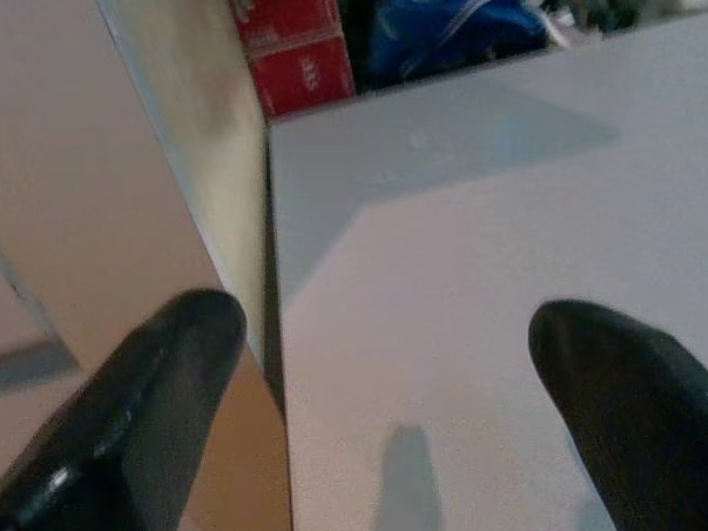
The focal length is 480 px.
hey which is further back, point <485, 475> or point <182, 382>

The more distant is point <485, 475>.

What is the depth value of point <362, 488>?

Roughly 7.1 inches.

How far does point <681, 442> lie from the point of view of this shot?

It's about 2.5 inches away.

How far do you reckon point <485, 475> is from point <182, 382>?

That's roughly 5.4 inches.

